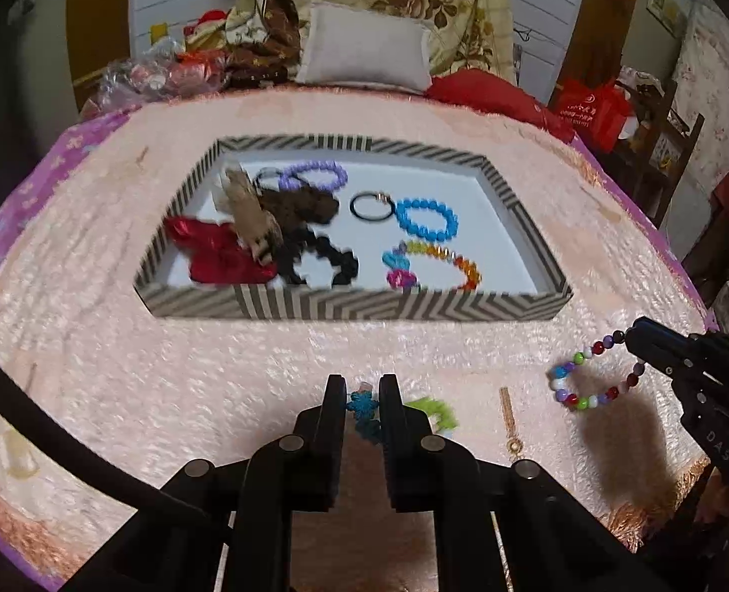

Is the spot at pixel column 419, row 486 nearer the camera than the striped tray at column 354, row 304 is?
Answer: yes
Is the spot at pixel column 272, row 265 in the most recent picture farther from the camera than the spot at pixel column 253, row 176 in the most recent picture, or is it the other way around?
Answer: the spot at pixel column 253, row 176 in the most recent picture
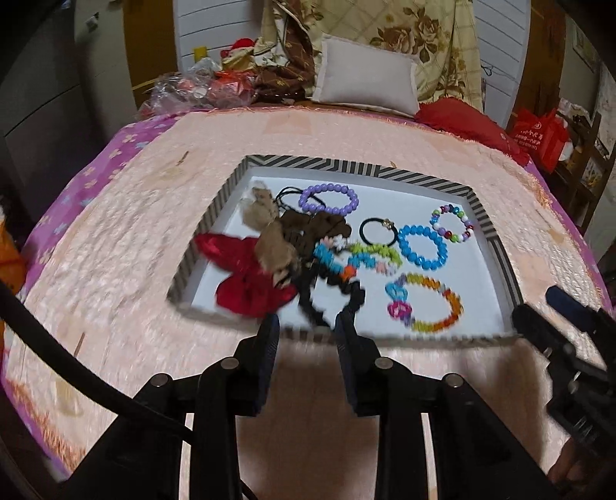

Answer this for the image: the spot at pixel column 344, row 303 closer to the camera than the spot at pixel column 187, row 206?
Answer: yes
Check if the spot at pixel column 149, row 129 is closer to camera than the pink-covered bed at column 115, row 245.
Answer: no
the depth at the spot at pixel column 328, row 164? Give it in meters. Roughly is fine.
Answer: approximately 0.30 m
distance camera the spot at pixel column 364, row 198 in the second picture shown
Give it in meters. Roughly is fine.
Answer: approximately 0.29 m
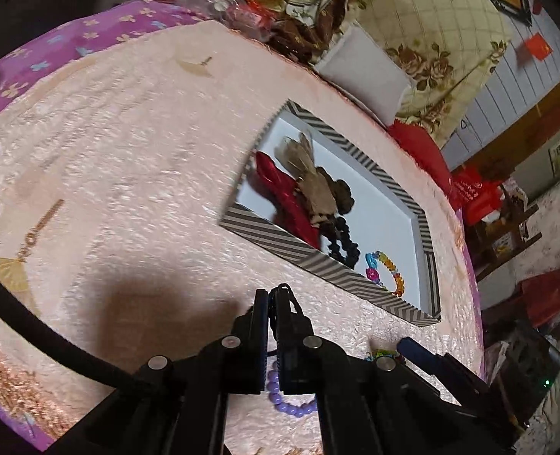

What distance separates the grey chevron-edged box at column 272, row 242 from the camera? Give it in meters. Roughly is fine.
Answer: approximately 0.20 m
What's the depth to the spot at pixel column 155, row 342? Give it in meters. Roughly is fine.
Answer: approximately 0.13 m
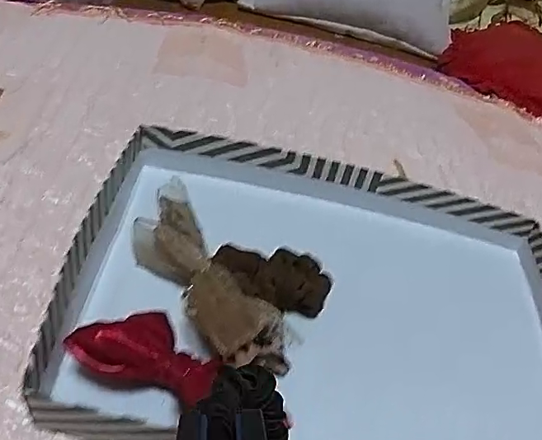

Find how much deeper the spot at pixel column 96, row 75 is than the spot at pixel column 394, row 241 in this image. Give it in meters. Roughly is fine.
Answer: approximately 0.12 m
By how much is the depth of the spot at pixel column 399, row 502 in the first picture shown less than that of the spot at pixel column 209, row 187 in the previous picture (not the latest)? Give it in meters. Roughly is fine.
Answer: 0.15 m
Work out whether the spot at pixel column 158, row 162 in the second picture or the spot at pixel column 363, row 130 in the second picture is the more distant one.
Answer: the spot at pixel column 363, row 130 in the second picture
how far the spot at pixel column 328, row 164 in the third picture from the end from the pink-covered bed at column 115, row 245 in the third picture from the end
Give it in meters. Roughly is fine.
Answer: approximately 0.31 m
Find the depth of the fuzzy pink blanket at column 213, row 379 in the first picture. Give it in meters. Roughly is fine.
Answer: approximately 0.17 m
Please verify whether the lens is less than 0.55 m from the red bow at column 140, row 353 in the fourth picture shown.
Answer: yes
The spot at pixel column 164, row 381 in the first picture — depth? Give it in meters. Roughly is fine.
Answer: approximately 0.17 m
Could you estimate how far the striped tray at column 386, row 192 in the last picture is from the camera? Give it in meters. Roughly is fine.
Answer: approximately 0.38 m
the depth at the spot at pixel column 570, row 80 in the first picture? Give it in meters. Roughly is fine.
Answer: approximately 0.88 m
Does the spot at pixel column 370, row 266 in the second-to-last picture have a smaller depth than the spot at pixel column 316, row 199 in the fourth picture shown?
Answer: yes
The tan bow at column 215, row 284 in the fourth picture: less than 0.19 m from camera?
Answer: no
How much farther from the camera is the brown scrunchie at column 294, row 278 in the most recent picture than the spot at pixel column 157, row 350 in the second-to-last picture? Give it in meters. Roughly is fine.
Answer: 0.16 m
